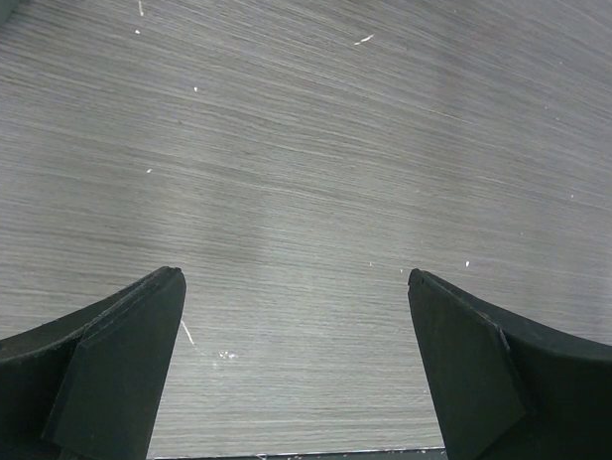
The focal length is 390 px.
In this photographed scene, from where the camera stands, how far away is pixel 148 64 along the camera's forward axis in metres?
0.288

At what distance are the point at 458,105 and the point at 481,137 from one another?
4.2 cm

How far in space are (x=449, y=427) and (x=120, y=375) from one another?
3.62 inches

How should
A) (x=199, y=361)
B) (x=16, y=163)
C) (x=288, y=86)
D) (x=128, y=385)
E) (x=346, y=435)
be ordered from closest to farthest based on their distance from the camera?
(x=128, y=385)
(x=16, y=163)
(x=199, y=361)
(x=288, y=86)
(x=346, y=435)

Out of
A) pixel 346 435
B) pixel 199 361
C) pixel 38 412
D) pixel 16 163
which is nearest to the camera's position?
pixel 38 412

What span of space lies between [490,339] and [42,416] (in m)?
0.091

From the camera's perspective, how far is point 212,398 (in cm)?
30.9

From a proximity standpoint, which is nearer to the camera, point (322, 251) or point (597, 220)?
point (322, 251)

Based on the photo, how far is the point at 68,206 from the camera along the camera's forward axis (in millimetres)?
271

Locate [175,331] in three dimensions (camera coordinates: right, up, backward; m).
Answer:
(-0.047, -0.037, -0.140)

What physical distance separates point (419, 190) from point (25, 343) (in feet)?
1.134

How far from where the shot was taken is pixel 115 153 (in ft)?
0.922

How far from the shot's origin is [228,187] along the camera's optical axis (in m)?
0.311

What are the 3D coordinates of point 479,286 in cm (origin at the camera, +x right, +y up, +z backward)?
(18.1, -5.9, -40.4)

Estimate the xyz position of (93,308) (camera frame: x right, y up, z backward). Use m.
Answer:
(-0.056, -0.021, -0.102)

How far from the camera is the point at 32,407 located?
2.59 inches

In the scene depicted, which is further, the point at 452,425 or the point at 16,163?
the point at 16,163

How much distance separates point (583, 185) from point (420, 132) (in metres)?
0.238

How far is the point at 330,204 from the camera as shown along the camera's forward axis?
1.123 ft

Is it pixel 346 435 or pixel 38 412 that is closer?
pixel 38 412

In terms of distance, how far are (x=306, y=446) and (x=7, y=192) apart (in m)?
0.306

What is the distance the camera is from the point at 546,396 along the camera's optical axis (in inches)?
2.68

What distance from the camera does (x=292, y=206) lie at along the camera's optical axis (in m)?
0.330
